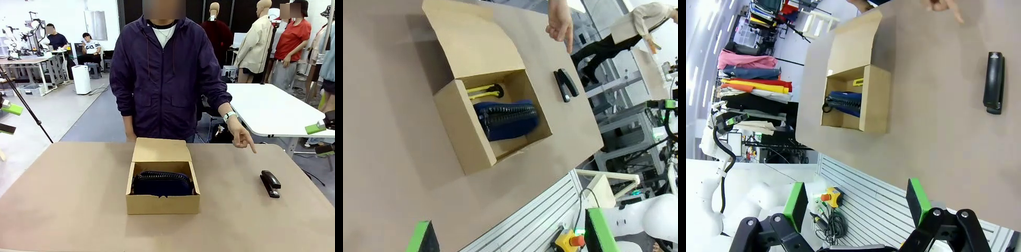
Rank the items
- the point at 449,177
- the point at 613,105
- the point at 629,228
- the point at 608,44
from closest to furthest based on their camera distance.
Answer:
the point at 449,177 → the point at 629,228 → the point at 608,44 → the point at 613,105

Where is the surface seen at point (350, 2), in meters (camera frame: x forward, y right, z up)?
(0.471, -0.332, 0.265)

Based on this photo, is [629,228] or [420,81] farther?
[629,228]

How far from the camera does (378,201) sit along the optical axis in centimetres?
41.2

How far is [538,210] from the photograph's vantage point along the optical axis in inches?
34.94

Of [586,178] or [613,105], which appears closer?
[586,178]

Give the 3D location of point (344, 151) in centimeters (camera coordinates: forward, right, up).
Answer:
(39.5, -27.4, -3.8)

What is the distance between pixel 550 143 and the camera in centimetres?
81.8

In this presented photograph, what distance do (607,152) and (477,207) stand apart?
7.743 ft

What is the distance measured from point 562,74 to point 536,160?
14.27 inches

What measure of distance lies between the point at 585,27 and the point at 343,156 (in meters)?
3.699

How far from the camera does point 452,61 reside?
51.8 centimetres

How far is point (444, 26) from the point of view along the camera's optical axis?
54.2cm

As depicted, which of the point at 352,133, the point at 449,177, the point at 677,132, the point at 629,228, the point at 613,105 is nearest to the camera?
the point at 352,133

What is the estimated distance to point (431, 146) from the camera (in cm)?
52.5

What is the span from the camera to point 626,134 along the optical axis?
272.1 cm

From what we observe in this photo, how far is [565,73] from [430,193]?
65.0 centimetres

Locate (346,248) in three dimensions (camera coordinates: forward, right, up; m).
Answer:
(0.345, -0.257, -0.187)

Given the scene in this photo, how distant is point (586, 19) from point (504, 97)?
138.80 inches

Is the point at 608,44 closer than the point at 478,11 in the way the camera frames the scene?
No

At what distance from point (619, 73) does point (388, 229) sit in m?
4.144

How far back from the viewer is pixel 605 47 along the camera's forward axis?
2.605 m

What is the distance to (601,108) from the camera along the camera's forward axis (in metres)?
2.856
